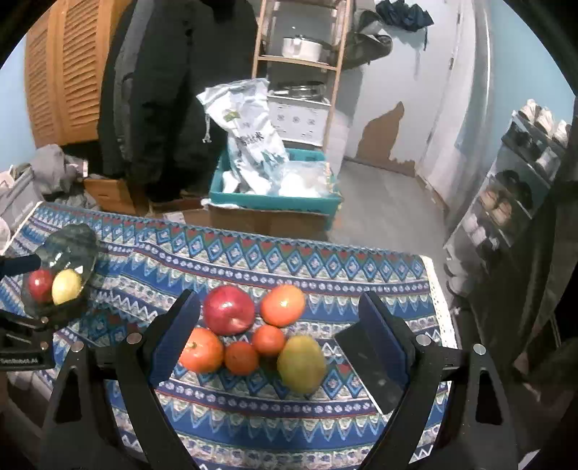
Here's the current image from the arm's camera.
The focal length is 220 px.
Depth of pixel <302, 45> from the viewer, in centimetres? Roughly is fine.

56 centimetres from the camera.

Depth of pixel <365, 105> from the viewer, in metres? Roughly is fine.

It's 1.32 metres away.

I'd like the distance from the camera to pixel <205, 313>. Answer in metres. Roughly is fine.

0.27 metres, roughly.

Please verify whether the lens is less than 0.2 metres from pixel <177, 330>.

Yes.

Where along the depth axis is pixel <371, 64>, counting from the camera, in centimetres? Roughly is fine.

Roughly 108 centimetres from the viewpoint.

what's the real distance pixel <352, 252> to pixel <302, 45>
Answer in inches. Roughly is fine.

It comes to 28 inches.

